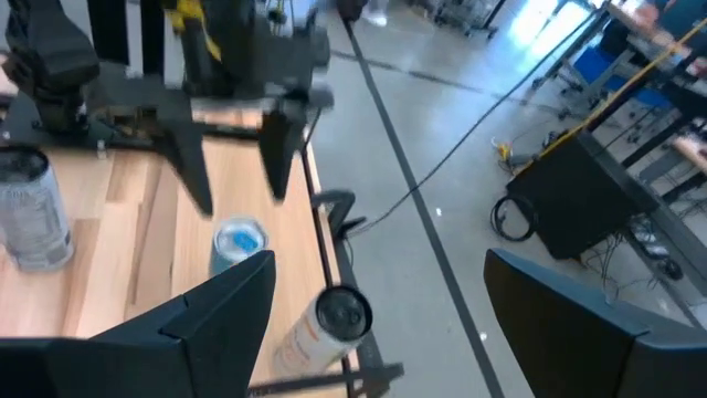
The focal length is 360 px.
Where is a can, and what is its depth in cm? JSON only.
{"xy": [38, 241], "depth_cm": 37.7}
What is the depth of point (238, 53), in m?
0.23
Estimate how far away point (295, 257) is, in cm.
51.2
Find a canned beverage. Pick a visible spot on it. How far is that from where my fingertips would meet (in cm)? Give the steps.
Where the fingertips would meet: at (385, 261), depth ≈ 10.9 cm
Canned beverage: at (239, 236), depth ≈ 34.7 cm
Forward = object depth - fingertip depth = 34.7 - 10.9 = 23.8 cm
Right of the fingertips ≈ -11.9 cm
Down from the fingertips ≈ 1.6 cm
Straight-line distance = √(forward² + right² + down²) = √(23.8² + (-11.9)² + 1.6²) = 26.7 cm
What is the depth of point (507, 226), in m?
2.23
